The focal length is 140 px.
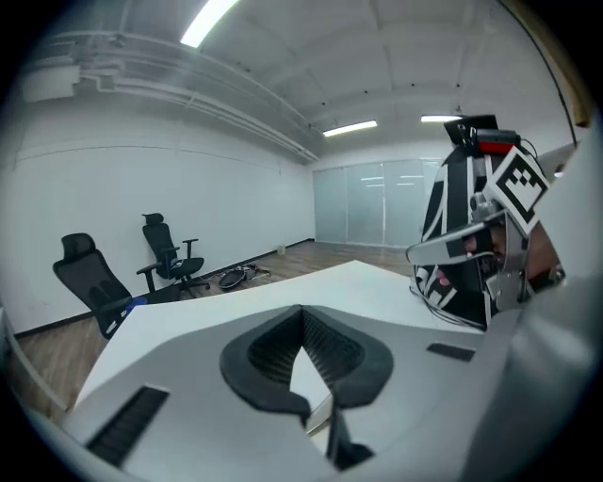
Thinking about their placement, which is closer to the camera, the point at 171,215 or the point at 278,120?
the point at 171,215

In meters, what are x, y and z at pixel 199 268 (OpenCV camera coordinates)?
(-1.326, 0.394, 1.613)

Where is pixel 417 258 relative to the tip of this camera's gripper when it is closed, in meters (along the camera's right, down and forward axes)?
(0.136, -0.029, 0.036)

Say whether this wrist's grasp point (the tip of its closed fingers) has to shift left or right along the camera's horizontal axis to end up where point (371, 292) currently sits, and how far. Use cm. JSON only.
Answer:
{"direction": "right", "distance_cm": 21.2}

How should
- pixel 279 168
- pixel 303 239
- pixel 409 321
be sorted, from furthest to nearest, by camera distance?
pixel 303 239
pixel 279 168
pixel 409 321

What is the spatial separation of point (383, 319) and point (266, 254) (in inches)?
127.66

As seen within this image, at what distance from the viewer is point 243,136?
99.33 inches

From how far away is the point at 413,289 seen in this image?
13.61 inches

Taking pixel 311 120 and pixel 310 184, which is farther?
pixel 310 184

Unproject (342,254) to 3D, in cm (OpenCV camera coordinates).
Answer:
(102.2, 39.0, 339.1)

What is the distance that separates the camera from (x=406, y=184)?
10.493ft

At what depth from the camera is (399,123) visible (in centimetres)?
292.3

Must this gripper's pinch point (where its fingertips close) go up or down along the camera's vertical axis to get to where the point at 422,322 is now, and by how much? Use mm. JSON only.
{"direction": "down", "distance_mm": 136}

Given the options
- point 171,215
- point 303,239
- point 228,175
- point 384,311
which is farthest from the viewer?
point 303,239

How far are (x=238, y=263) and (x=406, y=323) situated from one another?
2.920 m

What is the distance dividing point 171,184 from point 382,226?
15.551 ft

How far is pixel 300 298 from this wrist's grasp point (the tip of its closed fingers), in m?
0.314

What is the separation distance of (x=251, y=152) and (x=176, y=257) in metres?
2.537

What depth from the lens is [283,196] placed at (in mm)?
3736

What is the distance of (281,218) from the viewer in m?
3.726

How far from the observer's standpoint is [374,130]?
3362 mm

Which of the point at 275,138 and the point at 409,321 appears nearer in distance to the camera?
the point at 409,321

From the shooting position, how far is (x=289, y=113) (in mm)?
2874

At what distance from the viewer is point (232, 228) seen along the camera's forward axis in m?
2.569

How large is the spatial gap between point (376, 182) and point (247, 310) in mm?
4431

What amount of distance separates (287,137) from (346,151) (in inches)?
81.20

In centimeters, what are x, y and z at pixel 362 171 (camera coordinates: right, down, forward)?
(183.8, -200.8, 383.3)
